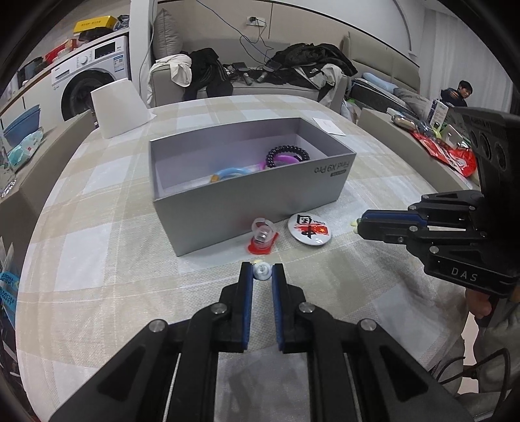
Would moving the white paper roll left or right bring it to the horizontal centre of the image? Answer: right
Is the round badge narrow enough relative to a 0.02 m gripper opening? Reply YES or NO. Answer: NO
Seen from the camera, does the small pale round earring have to move closer or farther to get over to the white paper roll? Answer: farther
If the white paper roll were slid to the round badge, which way would it move in the image, down or up? Answer: down
Which direction, right or left, gets the grey box at pixel column 247, row 197 over to the white paper roll? Answer: left
